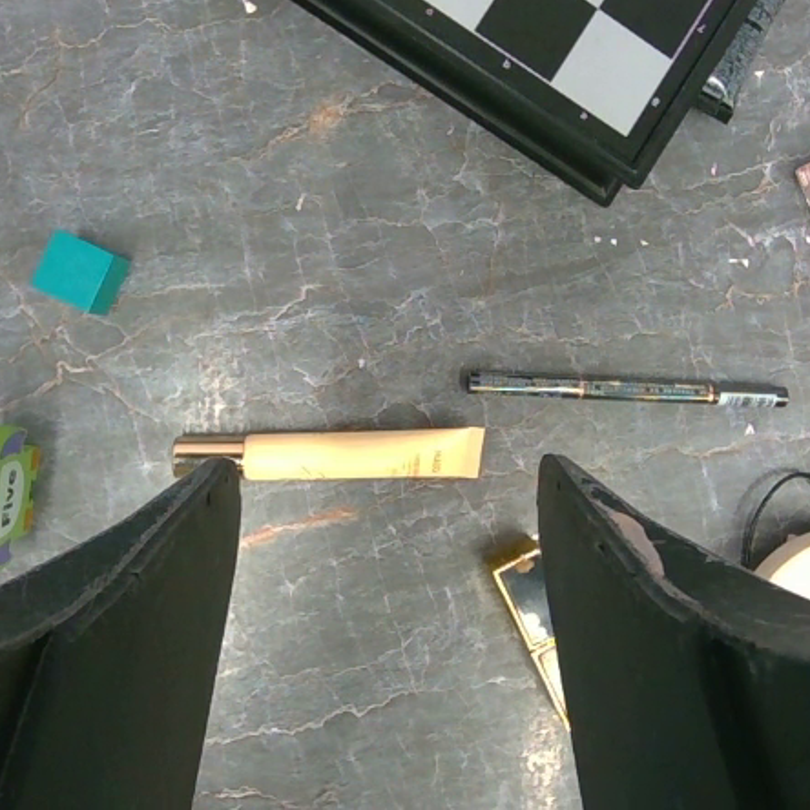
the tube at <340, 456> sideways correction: left 0.8 in
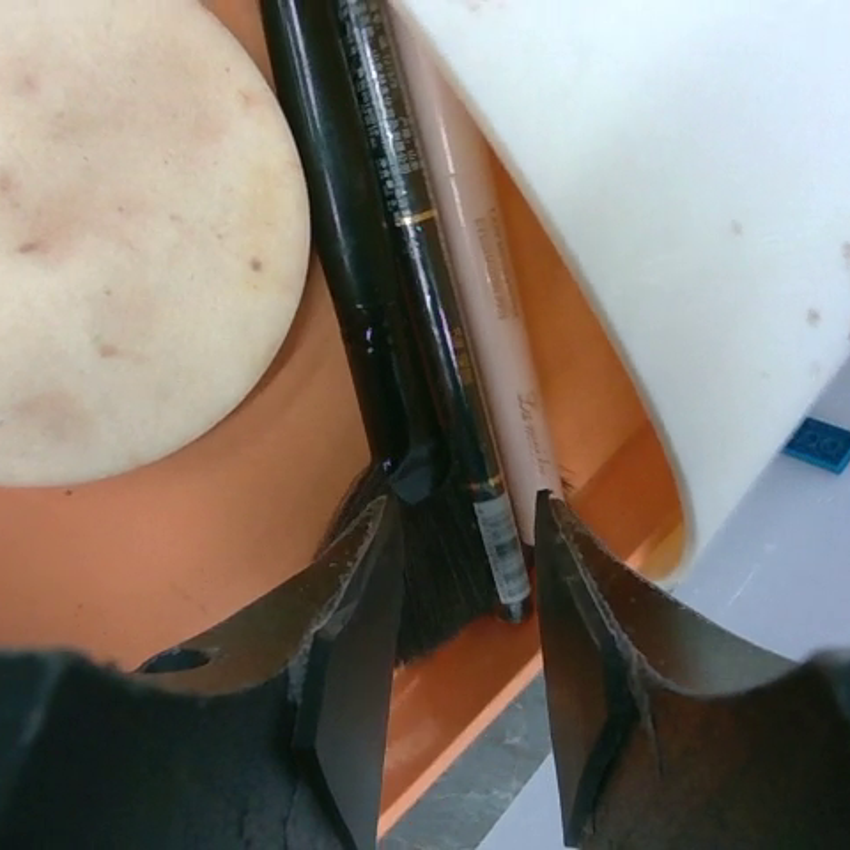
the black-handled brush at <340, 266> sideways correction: left 0.9 in
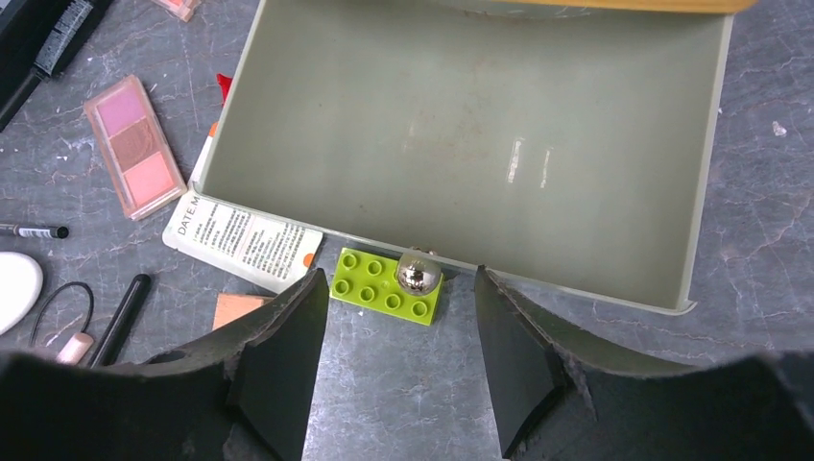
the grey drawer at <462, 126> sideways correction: right 1.5 in
